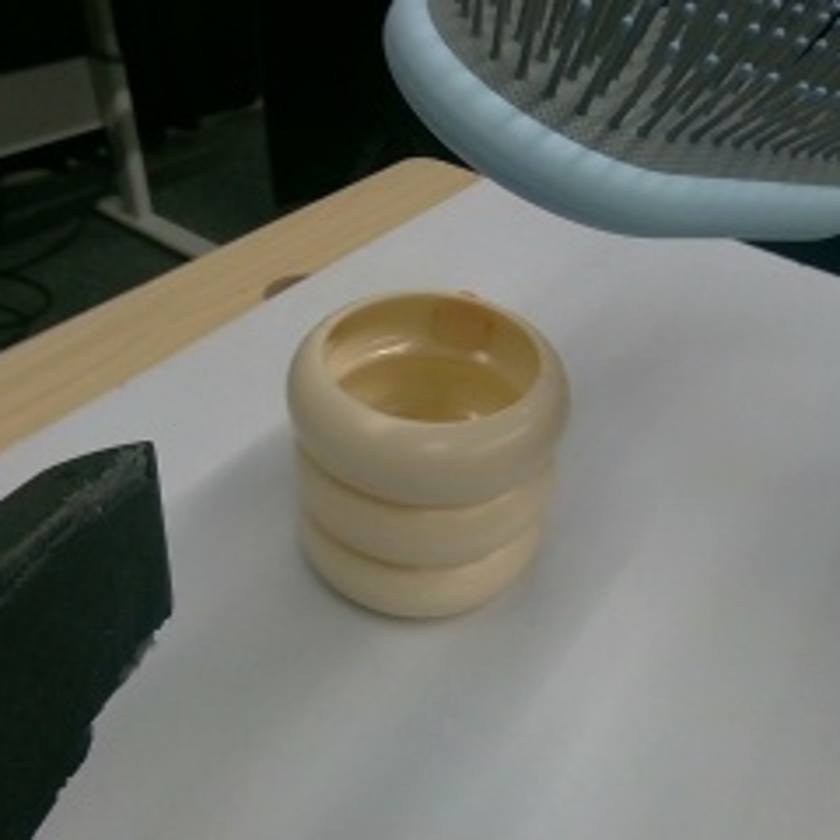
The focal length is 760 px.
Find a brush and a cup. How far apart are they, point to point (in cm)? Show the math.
Brush: pixel (673, 110), depth: about 12.2 cm
Cup: pixel (428, 453), depth: about 24.3 cm
Gap in the image plane: about 7.6 cm
Depth gap = 24.3 - 12.2 = 12.1 cm
Total distance = sqrt(gap in the image plane^2 + depth gap^2) = sqrt(7.6^2 + 12.1^2) = 14.3 cm
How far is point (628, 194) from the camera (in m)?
0.119
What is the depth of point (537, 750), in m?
0.269
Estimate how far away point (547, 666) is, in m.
0.294
